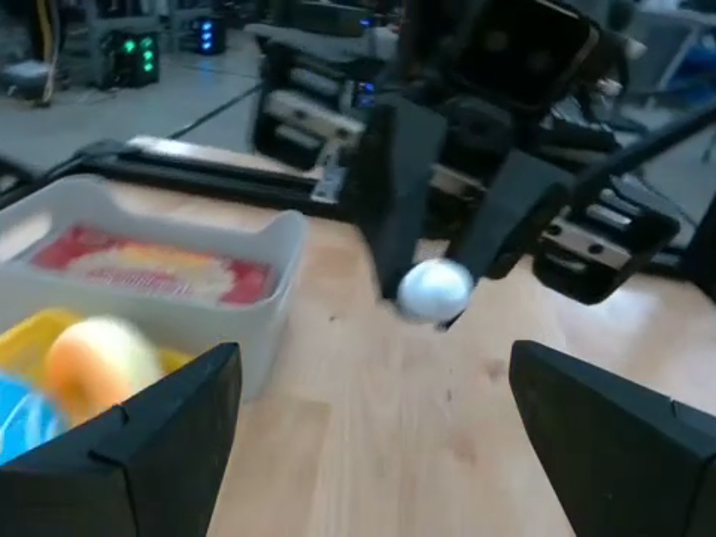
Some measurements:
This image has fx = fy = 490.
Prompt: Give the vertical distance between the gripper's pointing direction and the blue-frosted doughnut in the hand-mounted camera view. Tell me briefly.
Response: Approximately 6.8 centimeters down.

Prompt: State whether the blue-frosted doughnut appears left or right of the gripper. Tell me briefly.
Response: Left, that's it.

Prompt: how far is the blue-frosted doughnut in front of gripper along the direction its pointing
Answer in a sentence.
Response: That'd be 6.8 centimeters.

